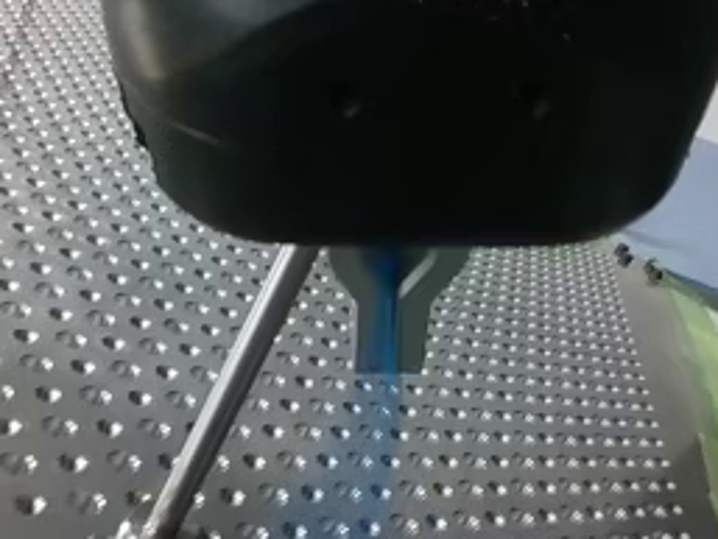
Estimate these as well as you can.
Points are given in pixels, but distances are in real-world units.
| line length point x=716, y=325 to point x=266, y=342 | 61 centimeters |
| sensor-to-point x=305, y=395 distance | 30 centimeters |
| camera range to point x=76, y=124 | 44 centimeters |
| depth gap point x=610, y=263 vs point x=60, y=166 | 34 centimeters |
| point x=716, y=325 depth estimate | 71 centimeters |
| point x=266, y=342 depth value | 18 centimeters |
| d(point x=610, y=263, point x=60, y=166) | 49 centimeters |
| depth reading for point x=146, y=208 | 38 centimeters |
